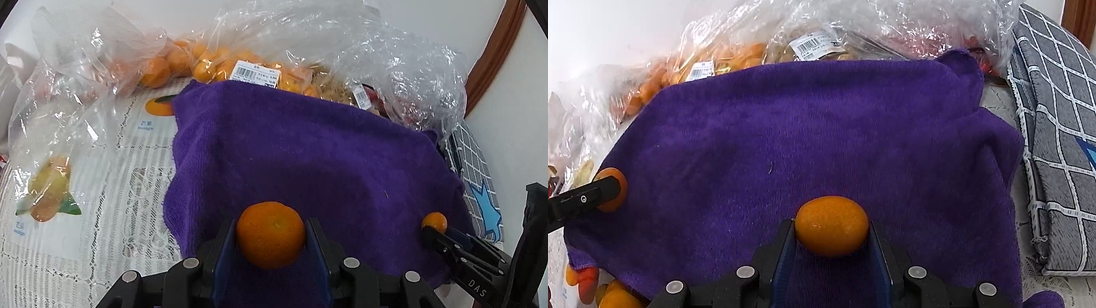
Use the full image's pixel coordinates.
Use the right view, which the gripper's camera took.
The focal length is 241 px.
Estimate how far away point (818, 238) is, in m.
0.10
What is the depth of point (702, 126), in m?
0.22
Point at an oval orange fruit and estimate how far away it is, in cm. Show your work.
Position in the image: (833, 232)
Opposite edges: (794, 226), (869, 226)
Apparent span = 869 - 794 = 75 px
True span ≈ 3.5 cm
Distance = focal length × true span / apparent span = 241 × 3.5 / 75 = 11.2 cm
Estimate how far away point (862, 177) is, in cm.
15.5
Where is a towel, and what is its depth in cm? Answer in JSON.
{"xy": [807, 141], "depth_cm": 18.3}
